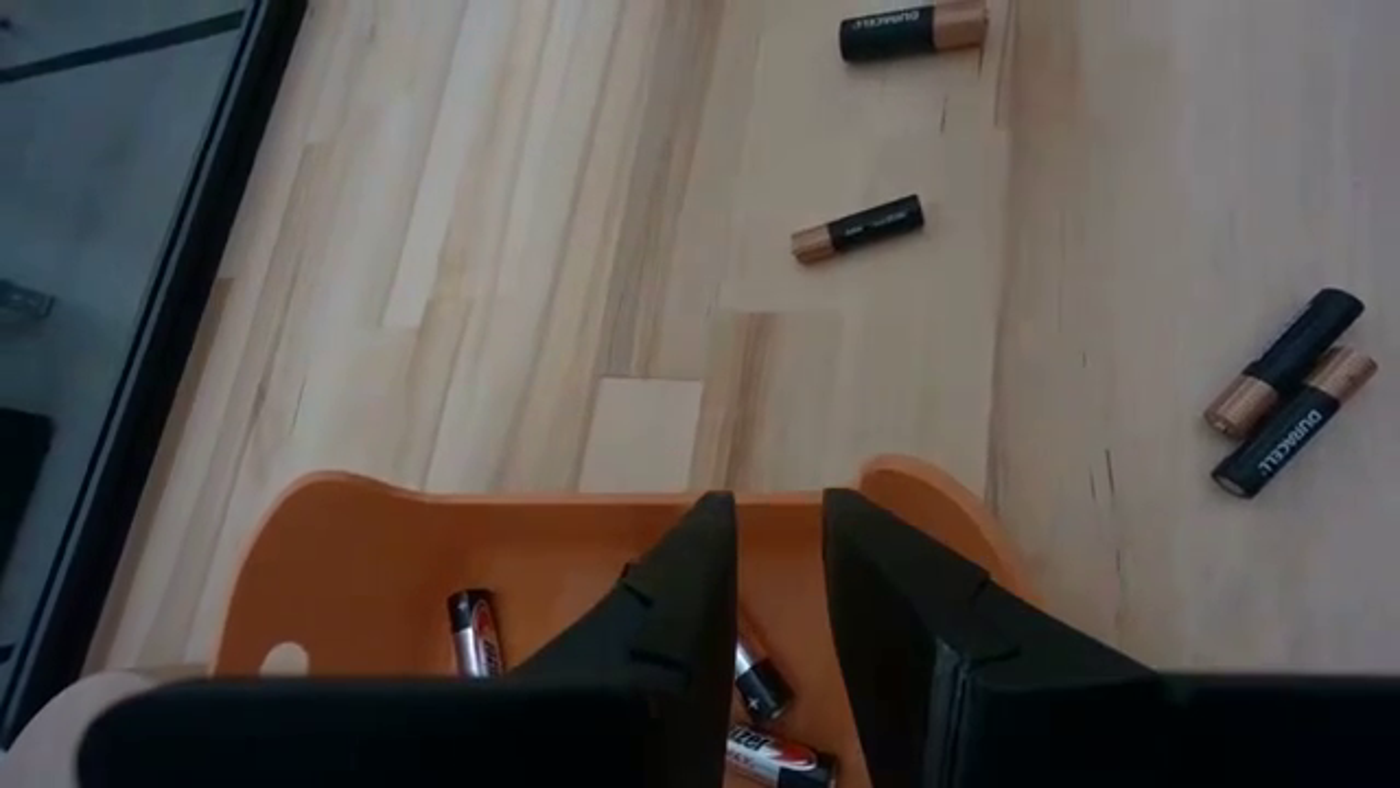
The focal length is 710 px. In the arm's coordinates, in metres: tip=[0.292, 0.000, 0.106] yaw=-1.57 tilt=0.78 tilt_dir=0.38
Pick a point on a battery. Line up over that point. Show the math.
Battery: at (469, 603)
Spot straight below the gripper: (870, 592)
Offset right in the picture ≈ -0.133 m
Offset up in the picture ≈ 0.000 m
Picture right, in the arm's axes = (cos(yaw), sin(yaw)) = (cos(-1.57), sin(-1.57)) = (0.001, -1.000)
Picture up, in the arm's axes = (-sin(yaw), cos(yaw)) = (1.000, 0.001)
Move = offset right × picture right + offset up × picture up = -0.133 × (0.001, -1.000) + 0.000 × (1.000, 0.001) = (0.000, 0.133) m
Target = tip + move = (0.292, 0.000) + (0.000, 0.133) = (0.292, 0.133) m
Distance to move = √(0.000² + 0.133²) = 0.133 m
Lined up to begin with (within 0.02 m)? 0.133 ≥ 0.02, so no
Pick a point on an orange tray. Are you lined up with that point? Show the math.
Orange tray: at (366, 548)
Spot straight below the gripper: (870, 592)
Offset right in the picture ≈ -0.145 m
Offset up in the picture ≈ 0.013 m
Picture right, in the arm's axes = (cos(yaw), sin(yaw)) = (cos(-1.57), sin(-1.57)) = (0.001, -1.000)
Picture up, in the arm's axes = (-sin(yaw), cos(yaw)) = (1.000, 0.001)
Move = offset right × picture right + offset up × picture up = -0.145 × (0.001, -1.000) + 0.013 × (1.000, 0.001) = (0.013, 0.145) m
Target = tip + move = (0.292, 0.000) + (0.013, 0.145) = (0.305, 0.145) m
Distance to move = √(0.013² + 0.145²) = 0.146 m
Lined up (within 0.02 m)? 0.146 ≥ 0.02, so no
